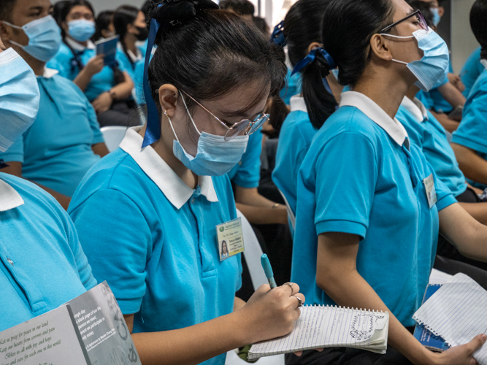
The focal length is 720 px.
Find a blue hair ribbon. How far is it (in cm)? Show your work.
Position in the image: (150, 101)
Endpoints: (151, 144), (160, 5)
Span in pixels = √((160 - 151)² + (144 - 5)²) = 139 px
Real span ≈ 25.2 cm
Distance from the camera = focal length · real span / span in pixels = 720 · 25.2 / 139 = 130.5 cm
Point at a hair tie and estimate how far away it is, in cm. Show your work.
Position in the image: (312, 59)
Endpoints: (304, 57), (329, 70)
Span in pixels = √((329 - 304)² + (70 - 57)²) = 28 px
Real span ≈ 6.4 cm
Distance from the camera = focal length · real span / span in pixels = 720 · 6.4 / 28 = 164.6 cm
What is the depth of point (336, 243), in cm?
141.1
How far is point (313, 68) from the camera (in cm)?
167.2
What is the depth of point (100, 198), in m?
1.20
